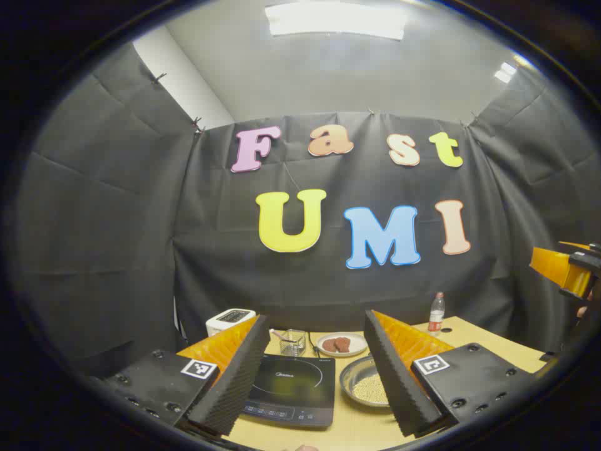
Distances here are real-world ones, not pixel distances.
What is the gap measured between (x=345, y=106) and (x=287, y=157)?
220.9 centimetres

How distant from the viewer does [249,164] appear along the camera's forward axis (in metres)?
1.112

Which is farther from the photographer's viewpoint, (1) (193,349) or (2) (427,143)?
(2) (427,143)

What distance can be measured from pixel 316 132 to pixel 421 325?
135.9 cm

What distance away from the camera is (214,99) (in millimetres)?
2112

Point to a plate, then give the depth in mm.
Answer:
(342,344), 654 mm

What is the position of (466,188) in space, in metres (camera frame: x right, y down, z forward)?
(0.988, -0.263, 0.873)

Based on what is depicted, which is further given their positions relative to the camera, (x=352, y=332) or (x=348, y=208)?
(x=348, y=208)

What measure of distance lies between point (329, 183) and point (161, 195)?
936mm

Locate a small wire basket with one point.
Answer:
(292,341)

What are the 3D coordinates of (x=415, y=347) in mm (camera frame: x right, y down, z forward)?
(62, 76, 77)

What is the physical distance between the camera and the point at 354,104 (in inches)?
93.74

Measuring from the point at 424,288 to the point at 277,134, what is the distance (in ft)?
4.274

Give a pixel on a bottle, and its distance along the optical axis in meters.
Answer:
[437,312], 0.610 meters

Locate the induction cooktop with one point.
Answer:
(292, 388)

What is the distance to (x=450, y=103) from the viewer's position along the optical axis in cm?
171.2

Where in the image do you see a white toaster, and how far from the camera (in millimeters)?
[230, 319], 622 millimeters

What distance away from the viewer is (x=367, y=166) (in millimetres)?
998

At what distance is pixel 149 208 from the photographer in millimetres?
819

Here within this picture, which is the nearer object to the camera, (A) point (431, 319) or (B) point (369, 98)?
(A) point (431, 319)

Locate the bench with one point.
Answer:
(360, 425)

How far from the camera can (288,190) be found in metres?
1.024

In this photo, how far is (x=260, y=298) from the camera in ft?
2.968
